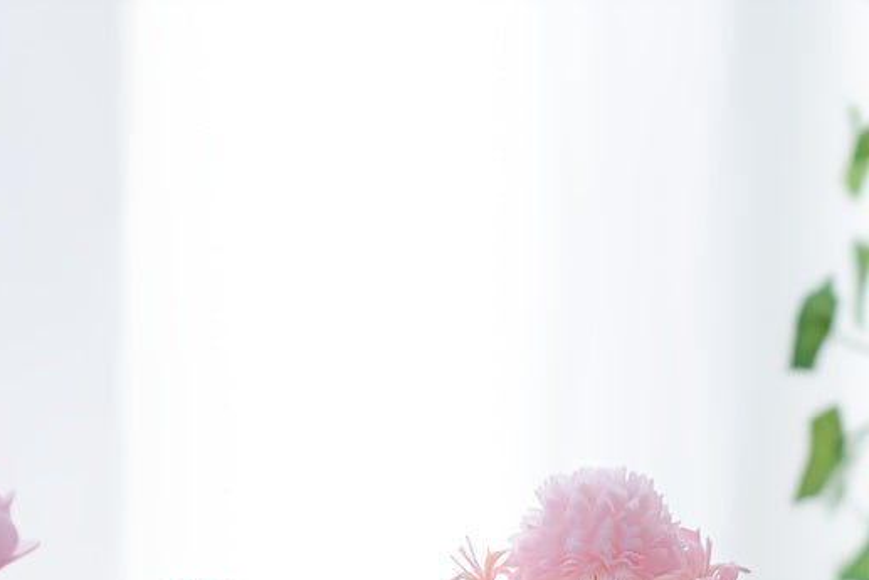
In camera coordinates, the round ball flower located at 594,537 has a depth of 784 mm.
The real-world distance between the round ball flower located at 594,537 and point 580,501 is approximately 11 mm.
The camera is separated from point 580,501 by 785 mm.
